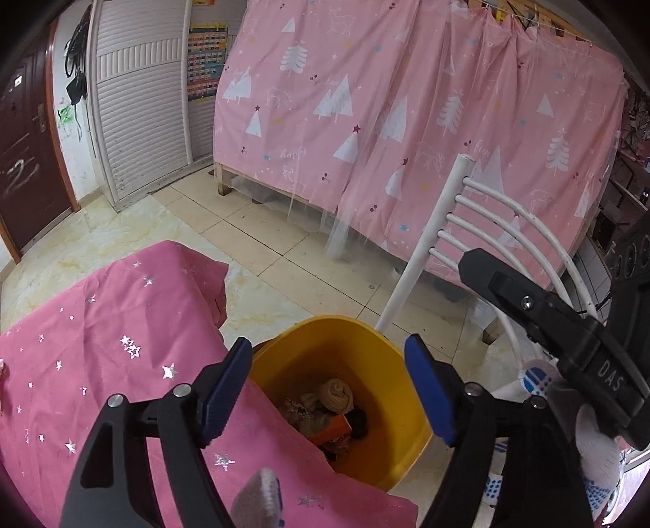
(1) Range to the spot at [278, 472]?
Solution: ~0.117 m.
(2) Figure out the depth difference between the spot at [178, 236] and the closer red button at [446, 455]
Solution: I can't spot any red button.
(3) Tell me the distance from the camera to the spot at [369, 251].
Solution: ~1.239 m.
